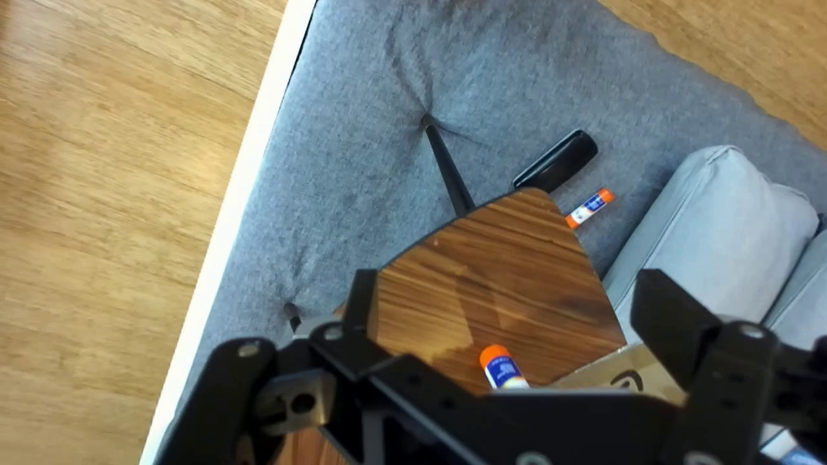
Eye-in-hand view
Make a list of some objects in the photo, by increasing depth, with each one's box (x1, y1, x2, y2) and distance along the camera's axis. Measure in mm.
- orange glue stick: [479, 345, 530, 389], 392 mm
- cardboard box: [551, 344, 686, 405], 420 mm
- grey cushion: [603, 146, 819, 343], 796 mm
- grey cushion: [193, 0, 827, 377], 851 mm
- orange glue stick: [565, 188, 614, 229], 893 mm

